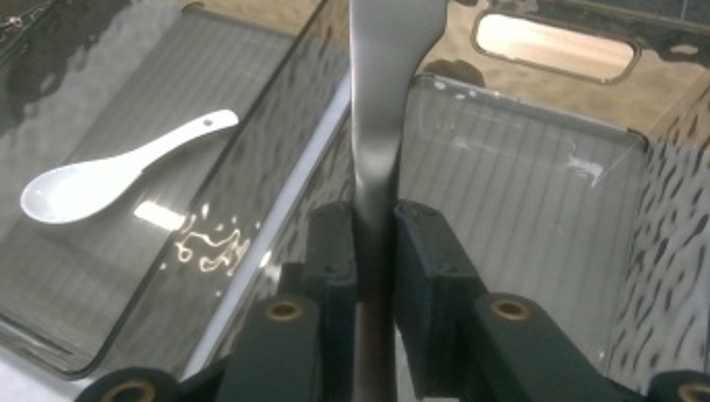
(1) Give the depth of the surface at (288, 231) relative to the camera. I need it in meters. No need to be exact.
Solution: Around 0.18 m
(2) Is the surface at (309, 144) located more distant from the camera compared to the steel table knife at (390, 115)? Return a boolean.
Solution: True
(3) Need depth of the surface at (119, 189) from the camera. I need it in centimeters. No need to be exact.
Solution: Around 26 cm
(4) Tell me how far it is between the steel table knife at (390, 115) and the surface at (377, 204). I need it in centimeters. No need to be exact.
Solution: Around 2 cm
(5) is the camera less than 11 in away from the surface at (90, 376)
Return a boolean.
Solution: True
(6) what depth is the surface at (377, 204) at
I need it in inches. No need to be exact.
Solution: Around 4 in
